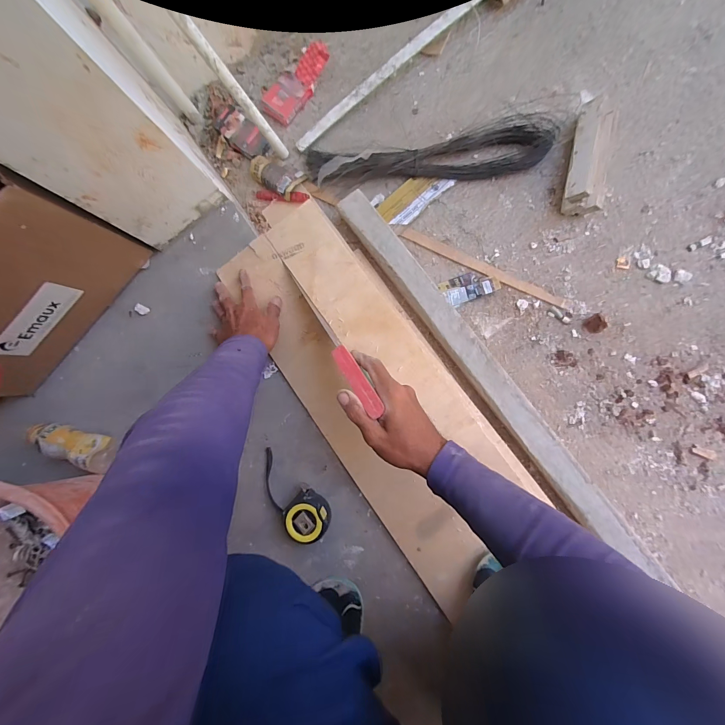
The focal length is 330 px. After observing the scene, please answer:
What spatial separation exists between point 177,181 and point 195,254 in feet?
0.418

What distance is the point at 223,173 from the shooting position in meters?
0.680

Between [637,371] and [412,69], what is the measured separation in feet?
2.289

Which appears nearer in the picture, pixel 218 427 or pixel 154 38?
pixel 218 427

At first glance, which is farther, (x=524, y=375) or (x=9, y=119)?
(x=524, y=375)

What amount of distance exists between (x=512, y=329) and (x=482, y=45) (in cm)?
54.3

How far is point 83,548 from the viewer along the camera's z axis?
16.3 cm

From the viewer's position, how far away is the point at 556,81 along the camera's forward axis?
610mm

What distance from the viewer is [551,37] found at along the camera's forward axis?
2.010ft

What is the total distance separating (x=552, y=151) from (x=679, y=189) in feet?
0.725

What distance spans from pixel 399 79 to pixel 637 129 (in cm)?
44.6

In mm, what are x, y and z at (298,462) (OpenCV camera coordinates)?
(-107, 166, 547)

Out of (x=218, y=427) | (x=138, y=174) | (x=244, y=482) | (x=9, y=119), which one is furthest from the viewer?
(x=244, y=482)

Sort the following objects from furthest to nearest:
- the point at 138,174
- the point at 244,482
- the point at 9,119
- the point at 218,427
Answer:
1. the point at 244,482
2. the point at 138,174
3. the point at 9,119
4. the point at 218,427

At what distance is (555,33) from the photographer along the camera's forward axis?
2.007 feet

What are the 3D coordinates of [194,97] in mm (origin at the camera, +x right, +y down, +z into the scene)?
(-341, -538, 670)

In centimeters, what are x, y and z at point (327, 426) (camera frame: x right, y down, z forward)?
(-5.6, 10.5, 53.6)

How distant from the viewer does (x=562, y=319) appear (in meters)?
0.580

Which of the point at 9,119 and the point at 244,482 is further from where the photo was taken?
the point at 244,482

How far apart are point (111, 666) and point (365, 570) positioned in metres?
0.454

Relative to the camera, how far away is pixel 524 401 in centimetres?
54.8

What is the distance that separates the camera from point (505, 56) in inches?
24.56

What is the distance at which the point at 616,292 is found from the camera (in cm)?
56.9
